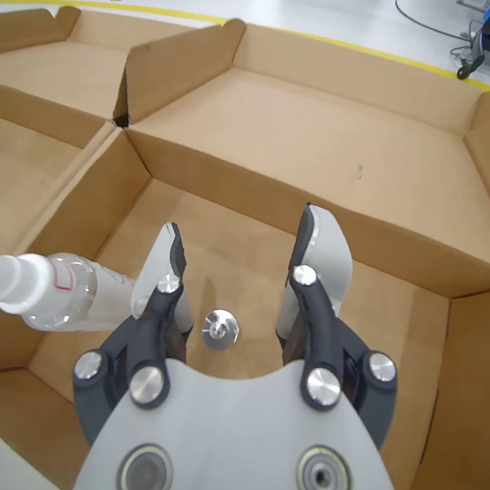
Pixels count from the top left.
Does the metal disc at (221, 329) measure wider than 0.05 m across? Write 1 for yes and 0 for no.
0
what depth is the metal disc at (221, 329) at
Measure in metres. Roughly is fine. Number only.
0.15
